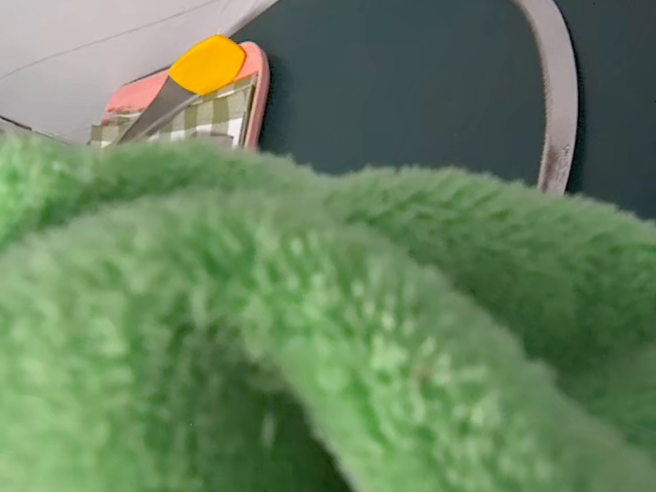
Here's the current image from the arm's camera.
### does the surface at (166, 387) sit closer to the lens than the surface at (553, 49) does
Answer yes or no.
yes

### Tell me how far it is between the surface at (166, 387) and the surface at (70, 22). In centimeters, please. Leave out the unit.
61.3

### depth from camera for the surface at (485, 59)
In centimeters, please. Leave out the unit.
34.5

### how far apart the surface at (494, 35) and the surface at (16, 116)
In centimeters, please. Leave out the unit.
61.4

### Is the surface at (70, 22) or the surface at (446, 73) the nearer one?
surface at (446, 73)

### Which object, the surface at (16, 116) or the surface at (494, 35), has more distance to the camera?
surface at (16, 116)

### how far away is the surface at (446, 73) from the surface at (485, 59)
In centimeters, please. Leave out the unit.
2.5

